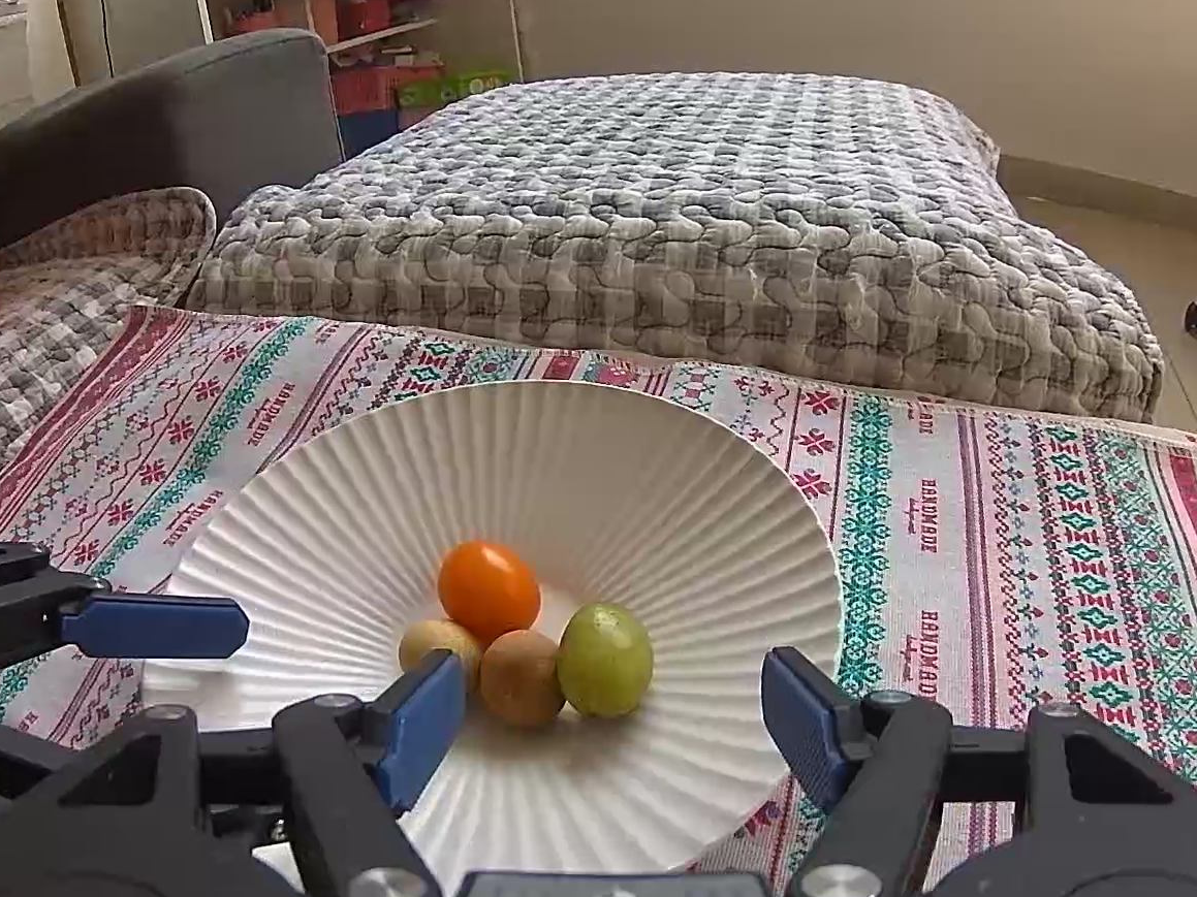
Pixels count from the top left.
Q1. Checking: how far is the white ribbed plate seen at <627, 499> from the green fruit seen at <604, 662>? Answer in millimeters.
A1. 79

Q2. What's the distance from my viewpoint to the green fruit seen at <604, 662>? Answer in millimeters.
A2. 201

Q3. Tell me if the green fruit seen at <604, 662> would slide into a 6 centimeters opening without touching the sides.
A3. Yes.

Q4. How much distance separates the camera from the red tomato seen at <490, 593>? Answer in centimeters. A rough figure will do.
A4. 23

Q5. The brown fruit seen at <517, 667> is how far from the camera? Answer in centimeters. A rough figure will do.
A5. 21

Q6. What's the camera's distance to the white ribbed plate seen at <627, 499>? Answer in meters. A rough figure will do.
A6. 0.27

